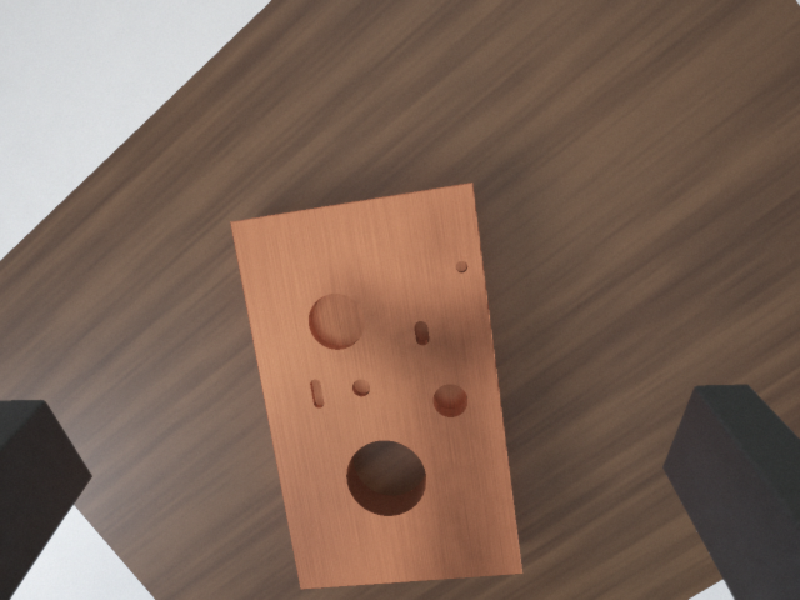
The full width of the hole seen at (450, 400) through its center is 0.6 in.
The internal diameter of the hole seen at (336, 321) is 1.0 in.
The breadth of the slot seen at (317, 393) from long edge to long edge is 0.2 in.
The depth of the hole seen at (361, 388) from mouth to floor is 0.2 in.
